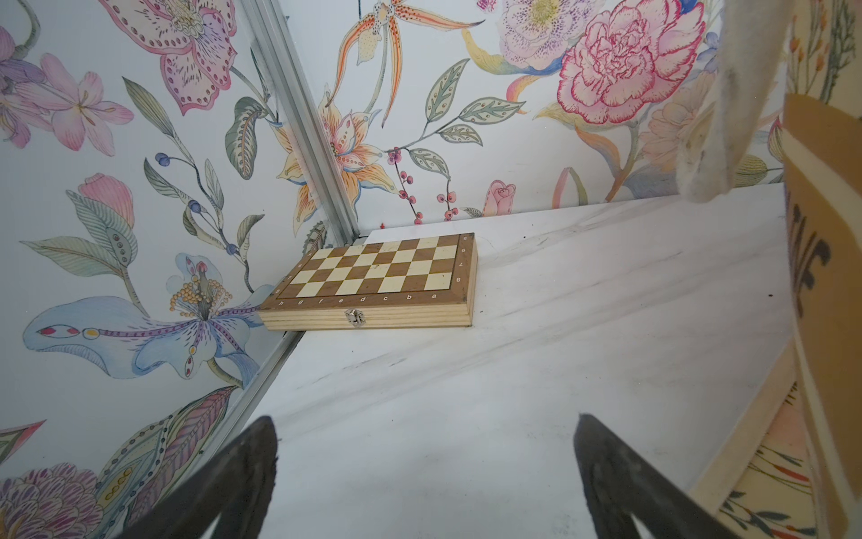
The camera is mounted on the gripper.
By how much should the gripper move forward to bring its tips level with the wooden chessboard box at [372, 279]?
(a) 15.9 cm
(b) 23.0 cm
(c) 7.6 cm
(d) 10.9 cm
b
What direction, left or right, puts the gripper in line with the wooden chessboard box at [372, 279]?
(a) right
(b) left
b
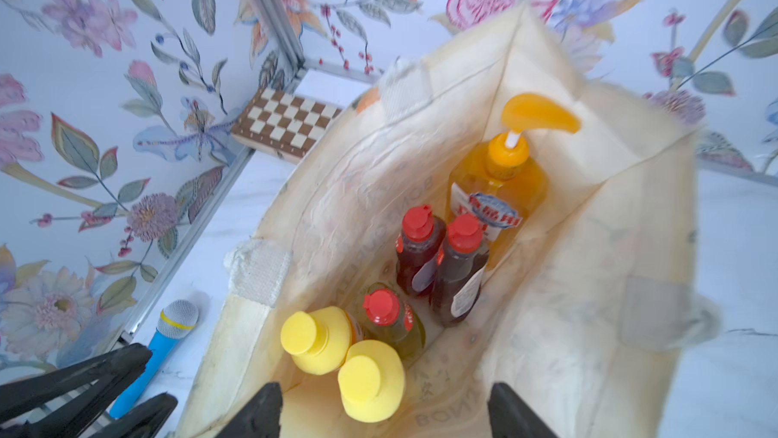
By how much should the gripper move forward to bring its tips level with the olive-green bottle at [392, 321]?
(a) 5.9 cm
(b) 12.9 cm
b
What direction, left or right, puts the gripper in line with the pump bottle at [494, 186]?
(a) left
(b) right
b
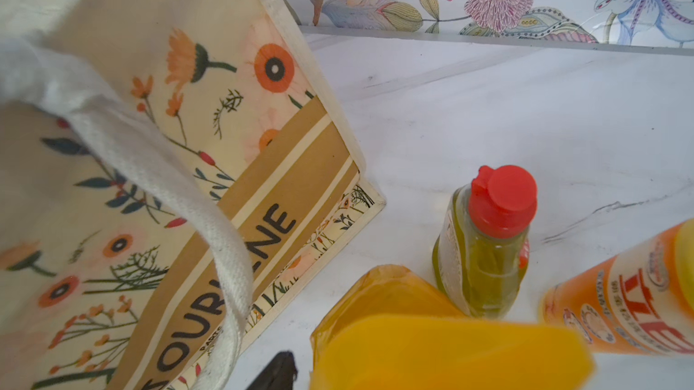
By how much should the gripper move forward to bring its tips level with the olive-green bottle at [484, 247]?
(a) 6.8 cm
(b) 10.0 cm
a
What direction, left or right, puts the gripper in line with the olive-green bottle at [484, 247]?
(a) left
(b) right
b
